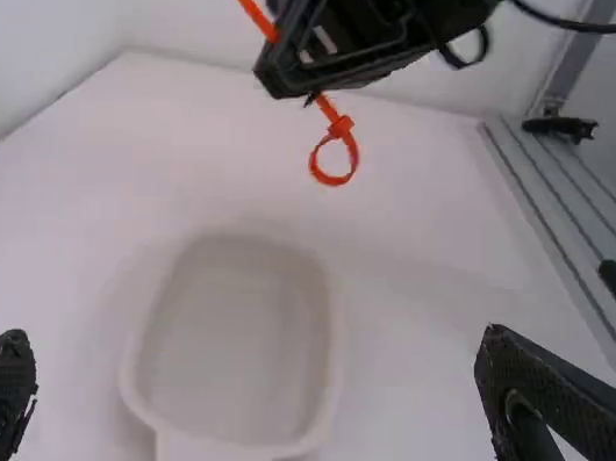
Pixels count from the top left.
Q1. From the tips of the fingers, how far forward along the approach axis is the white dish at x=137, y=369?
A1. ~14.4 cm

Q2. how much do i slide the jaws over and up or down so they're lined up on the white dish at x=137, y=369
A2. Left by 7.7 cm, then down by 16.7 cm

